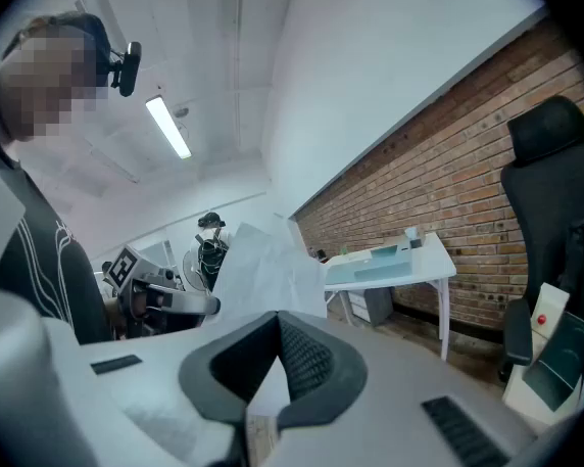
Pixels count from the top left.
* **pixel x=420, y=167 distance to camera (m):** 0.7
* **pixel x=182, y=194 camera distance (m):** 2.7
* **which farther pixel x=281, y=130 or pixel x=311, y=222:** pixel x=311, y=222
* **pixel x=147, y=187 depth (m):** 2.4
